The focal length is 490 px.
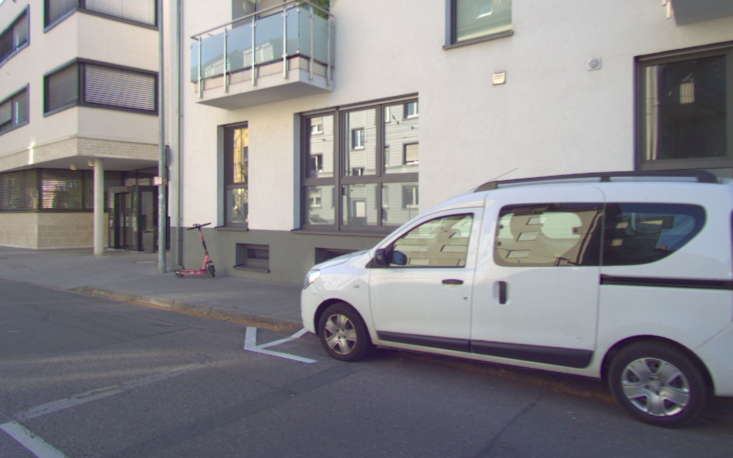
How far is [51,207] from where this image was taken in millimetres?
20115

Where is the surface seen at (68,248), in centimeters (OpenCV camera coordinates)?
(-1081, 70, 1737)

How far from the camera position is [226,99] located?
10834 millimetres

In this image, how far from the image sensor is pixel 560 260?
3947 millimetres

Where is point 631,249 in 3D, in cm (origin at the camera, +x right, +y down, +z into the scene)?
(194, 15, 373)

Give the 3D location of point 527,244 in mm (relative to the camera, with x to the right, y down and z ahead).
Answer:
(1351, 119, 4225)

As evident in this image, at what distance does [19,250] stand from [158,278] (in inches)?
426

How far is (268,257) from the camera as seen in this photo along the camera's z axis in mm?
10756

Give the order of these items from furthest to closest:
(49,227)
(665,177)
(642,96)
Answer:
(49,227) → (642,96) → (665,177)

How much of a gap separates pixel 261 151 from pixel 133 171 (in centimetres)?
1457

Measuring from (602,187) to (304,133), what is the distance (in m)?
7.06

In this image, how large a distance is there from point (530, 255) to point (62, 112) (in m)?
17.3

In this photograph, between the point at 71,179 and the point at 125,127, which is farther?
the point at 71,179

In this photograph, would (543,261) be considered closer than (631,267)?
No

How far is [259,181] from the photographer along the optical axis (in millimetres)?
10467

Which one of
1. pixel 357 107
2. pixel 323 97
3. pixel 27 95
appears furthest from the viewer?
pixel 27 95

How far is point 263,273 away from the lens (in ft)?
33.5

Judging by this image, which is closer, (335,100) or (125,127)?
(335,100)

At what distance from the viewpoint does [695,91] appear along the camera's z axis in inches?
396

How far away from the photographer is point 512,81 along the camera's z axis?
738cm

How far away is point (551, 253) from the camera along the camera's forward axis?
400 cm

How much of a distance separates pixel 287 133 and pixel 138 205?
35.4 ft

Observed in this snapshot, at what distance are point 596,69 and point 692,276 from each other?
13.5 ft
